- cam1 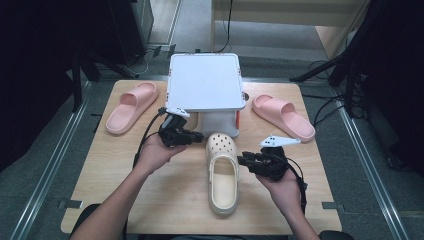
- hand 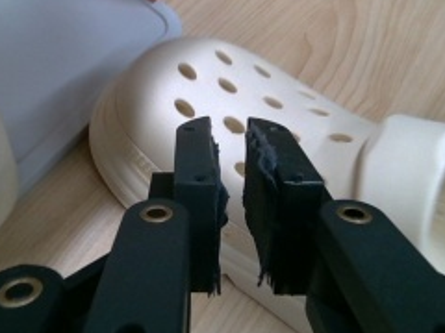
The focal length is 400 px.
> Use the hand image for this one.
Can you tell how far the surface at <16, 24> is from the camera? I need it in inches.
The depth is 8.4 inches.
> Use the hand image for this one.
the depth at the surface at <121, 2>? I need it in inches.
It's 9.7 inches away.
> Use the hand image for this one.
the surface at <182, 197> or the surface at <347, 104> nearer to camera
It's the surface at <182, 197>.
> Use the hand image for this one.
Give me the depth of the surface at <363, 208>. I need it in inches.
Looks like 3.0 inches.
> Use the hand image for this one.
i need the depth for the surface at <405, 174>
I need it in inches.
About 5.7 inches from the camera.
